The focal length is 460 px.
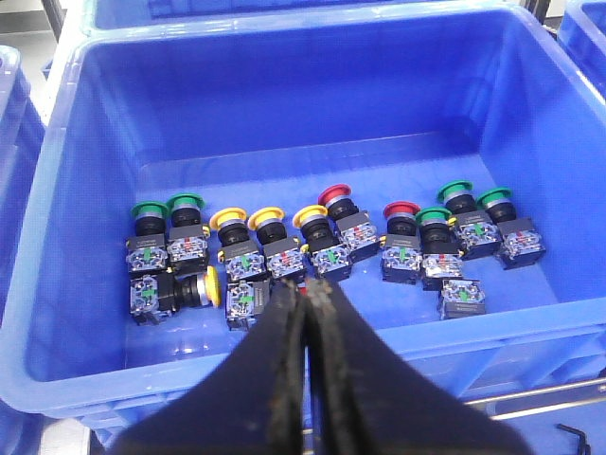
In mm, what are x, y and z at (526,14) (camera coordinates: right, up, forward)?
(210, 180, 441)

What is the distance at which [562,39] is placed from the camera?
45.5 centimetres

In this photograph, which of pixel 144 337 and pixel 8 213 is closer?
pixel 8 213

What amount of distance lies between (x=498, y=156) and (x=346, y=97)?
0.179 metres

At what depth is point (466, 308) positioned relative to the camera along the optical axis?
40.0 cm

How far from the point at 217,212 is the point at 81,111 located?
168mm

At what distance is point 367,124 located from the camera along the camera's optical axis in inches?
21.56

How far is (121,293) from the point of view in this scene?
0.416 meters

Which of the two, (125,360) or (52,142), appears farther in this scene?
(125,360)

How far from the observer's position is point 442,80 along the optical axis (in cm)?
51.2

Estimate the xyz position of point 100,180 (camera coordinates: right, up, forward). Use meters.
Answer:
(-0.177, 0.023, 0.408)

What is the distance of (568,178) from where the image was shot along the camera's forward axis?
40.2 cm

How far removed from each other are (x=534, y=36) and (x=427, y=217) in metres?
0.189

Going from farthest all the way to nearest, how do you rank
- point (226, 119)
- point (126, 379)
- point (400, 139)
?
point (400, 139) > point (226, 119) > point (126, 379)

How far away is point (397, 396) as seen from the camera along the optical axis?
6.9 cm

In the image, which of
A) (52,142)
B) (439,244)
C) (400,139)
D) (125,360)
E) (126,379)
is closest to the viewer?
(126,379)

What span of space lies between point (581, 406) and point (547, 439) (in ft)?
0.137

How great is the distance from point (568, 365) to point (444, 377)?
10.0cm

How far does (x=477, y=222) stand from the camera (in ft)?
1.498

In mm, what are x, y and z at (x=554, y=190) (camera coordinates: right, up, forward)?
(226, 15, 423)

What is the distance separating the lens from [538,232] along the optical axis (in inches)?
17.88

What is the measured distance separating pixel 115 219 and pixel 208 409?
40.2 centimetres

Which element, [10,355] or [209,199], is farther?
[209,199]
